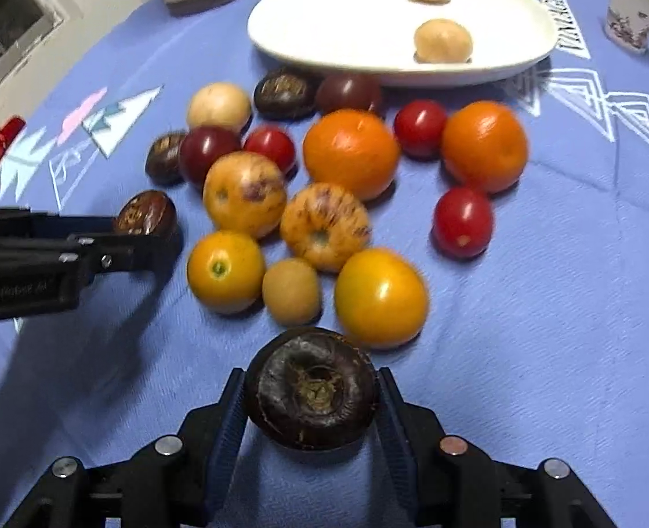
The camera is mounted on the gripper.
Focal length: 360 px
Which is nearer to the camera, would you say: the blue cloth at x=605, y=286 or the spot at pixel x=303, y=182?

the blue cloth at x=605, y=286

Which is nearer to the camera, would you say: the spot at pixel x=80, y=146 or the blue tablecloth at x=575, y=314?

the blue tablecloth at x=575, y=314

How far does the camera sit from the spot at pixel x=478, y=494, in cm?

5.5 cm

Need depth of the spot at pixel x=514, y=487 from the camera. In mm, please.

62 mm

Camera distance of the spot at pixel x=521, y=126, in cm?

15.0 cm

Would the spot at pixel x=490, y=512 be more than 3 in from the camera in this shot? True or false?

false

